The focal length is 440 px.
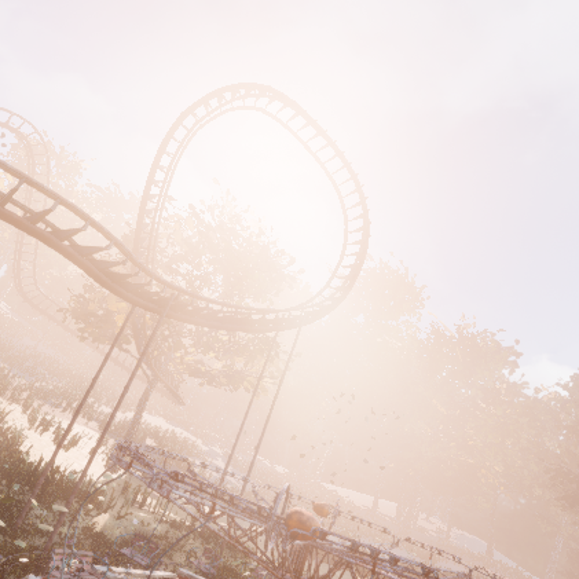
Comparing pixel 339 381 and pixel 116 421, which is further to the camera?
pixel 339 381

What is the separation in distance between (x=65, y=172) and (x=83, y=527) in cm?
6677

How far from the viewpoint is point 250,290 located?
34946mm

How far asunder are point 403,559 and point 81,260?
13125mm

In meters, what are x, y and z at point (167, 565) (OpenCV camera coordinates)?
(-4.53, 10.37, 17.28)

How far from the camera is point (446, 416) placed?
66.5 meters

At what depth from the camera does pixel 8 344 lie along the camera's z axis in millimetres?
49598

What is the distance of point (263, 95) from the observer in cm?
2379

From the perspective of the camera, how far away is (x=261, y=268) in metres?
34.6

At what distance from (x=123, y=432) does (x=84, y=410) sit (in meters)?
5.78

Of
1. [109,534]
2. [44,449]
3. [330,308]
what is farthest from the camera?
[44,449]

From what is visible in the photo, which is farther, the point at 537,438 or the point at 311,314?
the point at 537,438

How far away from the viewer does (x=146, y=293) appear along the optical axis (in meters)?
18.1

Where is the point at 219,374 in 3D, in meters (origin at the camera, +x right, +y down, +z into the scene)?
(-5.14, 6.35, 33.67)

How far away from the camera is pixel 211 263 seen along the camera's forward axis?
31.9 meters

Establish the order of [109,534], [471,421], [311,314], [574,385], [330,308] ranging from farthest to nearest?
[574,385] > [471,421] > [330,308] > [311,314] > [109,534]

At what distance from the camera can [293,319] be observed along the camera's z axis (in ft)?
78.7

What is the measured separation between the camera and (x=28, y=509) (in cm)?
1646

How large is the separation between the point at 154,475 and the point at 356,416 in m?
63.2

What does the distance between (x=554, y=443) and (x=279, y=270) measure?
6911 centimetres

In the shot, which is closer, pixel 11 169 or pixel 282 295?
pixel 11 169

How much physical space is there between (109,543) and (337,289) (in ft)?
51.2

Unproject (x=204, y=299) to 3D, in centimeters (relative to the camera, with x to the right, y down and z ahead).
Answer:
(-363, 39, 1938)
